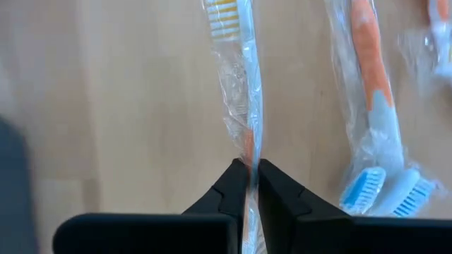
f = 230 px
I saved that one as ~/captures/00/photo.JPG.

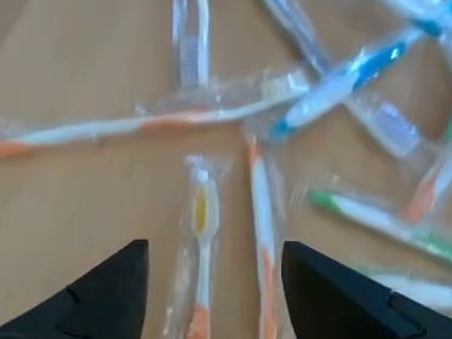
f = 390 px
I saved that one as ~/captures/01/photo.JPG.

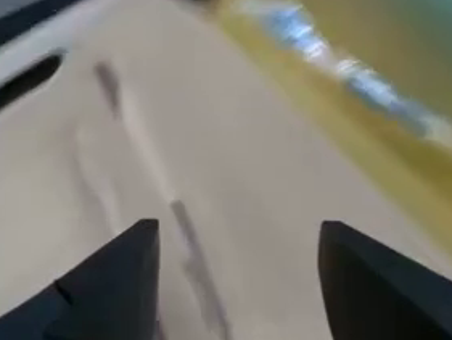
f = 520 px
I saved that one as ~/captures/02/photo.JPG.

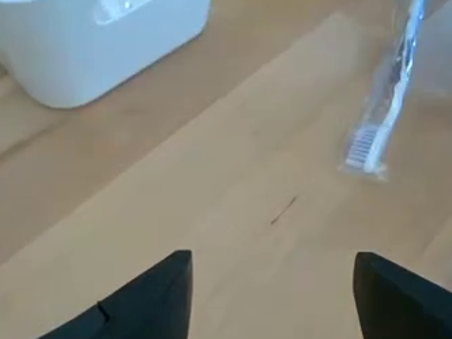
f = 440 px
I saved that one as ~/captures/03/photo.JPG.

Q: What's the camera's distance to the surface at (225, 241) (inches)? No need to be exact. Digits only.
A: 9
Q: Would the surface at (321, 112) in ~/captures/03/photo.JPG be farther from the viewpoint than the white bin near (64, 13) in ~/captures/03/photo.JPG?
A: yes
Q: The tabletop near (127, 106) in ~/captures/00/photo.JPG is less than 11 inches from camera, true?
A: yes
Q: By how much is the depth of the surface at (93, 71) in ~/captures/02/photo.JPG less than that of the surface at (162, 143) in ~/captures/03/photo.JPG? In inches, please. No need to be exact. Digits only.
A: 2
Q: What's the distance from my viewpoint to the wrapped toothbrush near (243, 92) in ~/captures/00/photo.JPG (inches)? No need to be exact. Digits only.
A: 5
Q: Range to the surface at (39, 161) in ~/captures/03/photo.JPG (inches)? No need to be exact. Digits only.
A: 9
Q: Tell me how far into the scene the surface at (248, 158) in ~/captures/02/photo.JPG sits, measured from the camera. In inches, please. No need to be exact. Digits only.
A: 8
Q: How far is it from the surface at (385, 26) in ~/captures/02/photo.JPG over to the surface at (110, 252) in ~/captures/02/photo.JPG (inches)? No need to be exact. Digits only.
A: 11
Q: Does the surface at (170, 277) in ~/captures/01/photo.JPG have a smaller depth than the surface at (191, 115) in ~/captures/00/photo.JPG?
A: no
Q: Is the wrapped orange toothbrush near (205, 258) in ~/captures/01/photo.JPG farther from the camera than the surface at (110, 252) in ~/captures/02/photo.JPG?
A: yes
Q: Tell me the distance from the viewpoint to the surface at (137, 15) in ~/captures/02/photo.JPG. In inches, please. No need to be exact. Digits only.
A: 7
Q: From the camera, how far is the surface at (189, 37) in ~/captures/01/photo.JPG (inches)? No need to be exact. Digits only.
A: 9
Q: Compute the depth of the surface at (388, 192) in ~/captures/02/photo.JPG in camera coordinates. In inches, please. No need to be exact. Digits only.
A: 9
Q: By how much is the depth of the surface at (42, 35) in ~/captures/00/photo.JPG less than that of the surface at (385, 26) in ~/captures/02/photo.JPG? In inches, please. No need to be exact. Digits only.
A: 7
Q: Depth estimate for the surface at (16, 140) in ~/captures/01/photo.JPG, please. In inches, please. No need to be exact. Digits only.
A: 7
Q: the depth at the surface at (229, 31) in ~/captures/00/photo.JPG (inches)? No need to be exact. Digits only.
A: 5
